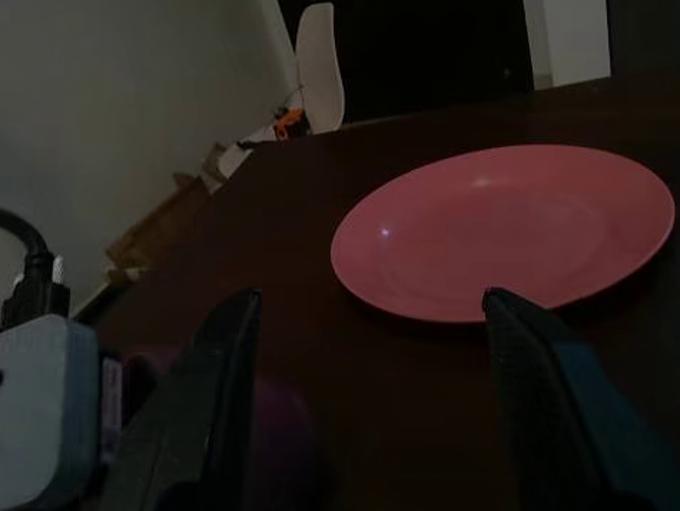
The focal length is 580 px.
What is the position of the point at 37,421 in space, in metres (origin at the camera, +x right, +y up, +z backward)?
(-0.072, -0.039, -0.135)

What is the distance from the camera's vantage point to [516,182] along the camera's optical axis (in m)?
0.434

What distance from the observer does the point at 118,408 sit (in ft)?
0.531

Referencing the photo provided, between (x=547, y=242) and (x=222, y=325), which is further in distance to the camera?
(x=547, y=242)

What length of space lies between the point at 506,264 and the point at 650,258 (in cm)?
7.7

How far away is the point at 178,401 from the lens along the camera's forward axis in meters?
0.075

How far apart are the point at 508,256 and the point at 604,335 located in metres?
0.096

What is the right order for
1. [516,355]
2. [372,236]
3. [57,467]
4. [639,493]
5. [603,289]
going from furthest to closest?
[372,236] > [603,289] > [57,467] > [516,355] > [639,493]

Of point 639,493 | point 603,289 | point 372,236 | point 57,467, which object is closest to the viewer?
point 639,493

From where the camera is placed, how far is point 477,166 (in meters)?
0.454

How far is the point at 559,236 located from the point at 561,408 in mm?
310

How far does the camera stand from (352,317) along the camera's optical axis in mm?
362

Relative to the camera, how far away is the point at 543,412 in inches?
3.30

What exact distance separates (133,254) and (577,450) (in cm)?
172.9

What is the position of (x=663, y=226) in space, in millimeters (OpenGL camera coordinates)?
(172, 16, -317)

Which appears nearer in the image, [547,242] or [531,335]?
[531,335]

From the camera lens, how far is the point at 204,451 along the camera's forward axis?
0.224ft

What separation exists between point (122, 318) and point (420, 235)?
0.236 metres

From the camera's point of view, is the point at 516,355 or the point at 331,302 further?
the point at 331,302

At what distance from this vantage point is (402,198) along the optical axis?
0.454m

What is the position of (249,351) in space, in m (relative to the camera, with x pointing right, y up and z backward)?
(-0.014, -0.015, -0.089)

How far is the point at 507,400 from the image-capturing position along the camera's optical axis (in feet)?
0.325

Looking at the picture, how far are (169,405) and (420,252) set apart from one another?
339 millimetres
